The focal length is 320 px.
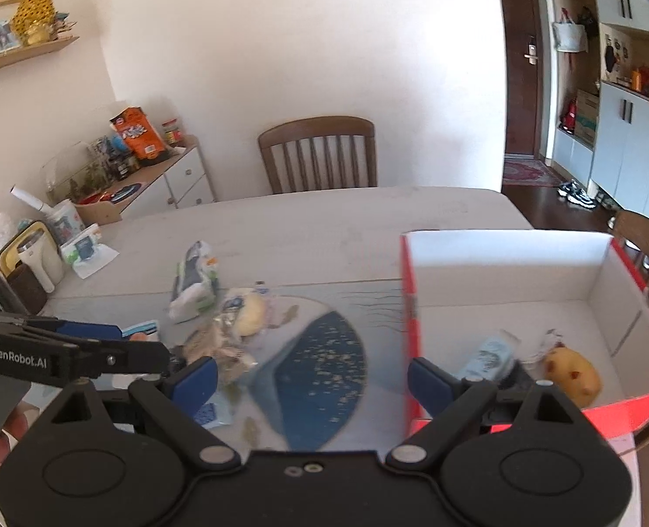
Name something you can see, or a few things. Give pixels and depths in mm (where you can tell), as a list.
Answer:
- red box [411, 336]
- yellow toy [573, 373]: 232 mm

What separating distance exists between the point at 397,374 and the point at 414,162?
110.8 cm

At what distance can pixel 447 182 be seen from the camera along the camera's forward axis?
50.50 inches

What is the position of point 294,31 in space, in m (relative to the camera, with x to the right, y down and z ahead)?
(-0.101, -0.850, 0.966)

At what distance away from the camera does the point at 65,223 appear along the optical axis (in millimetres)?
693

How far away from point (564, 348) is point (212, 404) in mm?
375

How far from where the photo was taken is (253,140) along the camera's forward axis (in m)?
1.252

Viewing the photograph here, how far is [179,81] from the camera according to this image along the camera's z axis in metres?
1.087

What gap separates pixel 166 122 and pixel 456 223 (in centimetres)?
124.3

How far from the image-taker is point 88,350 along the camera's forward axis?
126 millimetres

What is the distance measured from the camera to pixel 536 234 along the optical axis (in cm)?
30.6

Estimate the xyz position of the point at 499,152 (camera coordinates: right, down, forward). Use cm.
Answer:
(73.3, -47.4, 117.1)

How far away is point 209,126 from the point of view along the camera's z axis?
1215 mm

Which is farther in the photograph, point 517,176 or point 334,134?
point 517,176

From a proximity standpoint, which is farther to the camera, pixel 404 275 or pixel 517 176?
pixel 517 176

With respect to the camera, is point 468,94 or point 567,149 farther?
point 567,149

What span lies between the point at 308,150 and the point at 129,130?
721 mm

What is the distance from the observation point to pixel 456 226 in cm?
52.3
